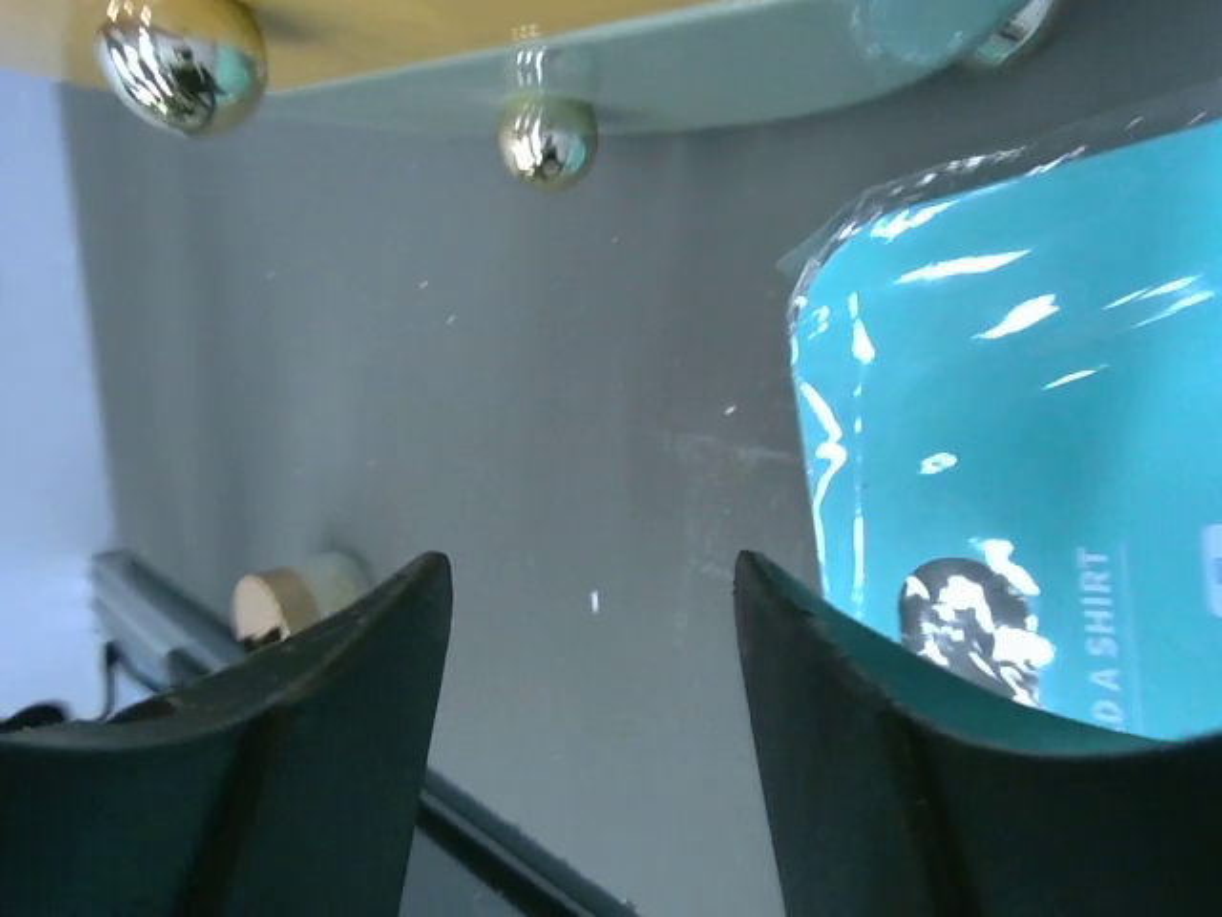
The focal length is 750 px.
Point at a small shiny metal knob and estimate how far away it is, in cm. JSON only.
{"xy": [184, 62], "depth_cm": 10.8}
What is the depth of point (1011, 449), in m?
0.170
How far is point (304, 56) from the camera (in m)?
0.128
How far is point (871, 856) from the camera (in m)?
0.074
